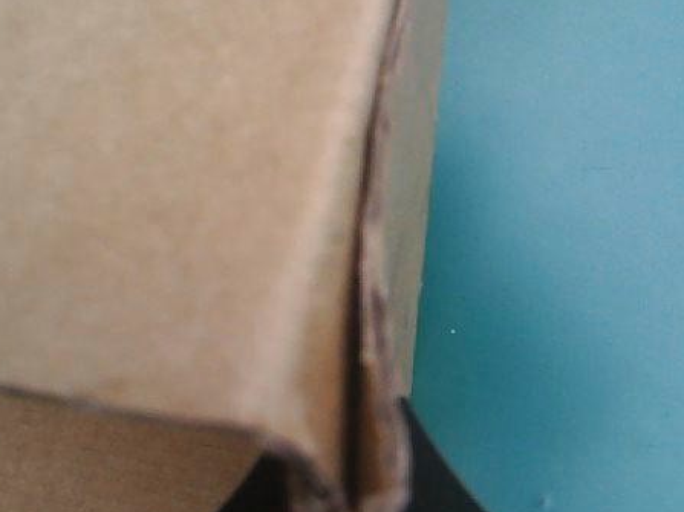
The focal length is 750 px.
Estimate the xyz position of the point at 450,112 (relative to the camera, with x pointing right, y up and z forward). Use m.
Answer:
(0.036, 0.048, 0.249)

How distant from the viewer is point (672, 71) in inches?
9.35

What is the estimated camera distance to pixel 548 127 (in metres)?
0.24

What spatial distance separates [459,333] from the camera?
24.8cm

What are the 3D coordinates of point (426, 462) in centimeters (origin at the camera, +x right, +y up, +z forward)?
(1.1, -2.6, 9.6)

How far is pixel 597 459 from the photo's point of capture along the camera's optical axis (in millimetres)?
240

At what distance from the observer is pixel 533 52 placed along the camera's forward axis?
0.24 meters

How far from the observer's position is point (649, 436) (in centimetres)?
23.7

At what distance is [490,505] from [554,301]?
0.07 meters

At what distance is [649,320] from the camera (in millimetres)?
237

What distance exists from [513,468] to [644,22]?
0.15m

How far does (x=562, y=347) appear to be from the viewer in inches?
9.53

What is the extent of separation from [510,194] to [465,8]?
63 millimetres

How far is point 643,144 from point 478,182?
2.05 inches

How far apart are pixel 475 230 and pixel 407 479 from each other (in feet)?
0.54

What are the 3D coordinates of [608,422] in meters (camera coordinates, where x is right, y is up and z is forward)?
(0.084, -0.052, 0.239)

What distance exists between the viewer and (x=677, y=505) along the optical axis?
235 mm

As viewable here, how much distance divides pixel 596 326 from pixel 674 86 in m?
0.08
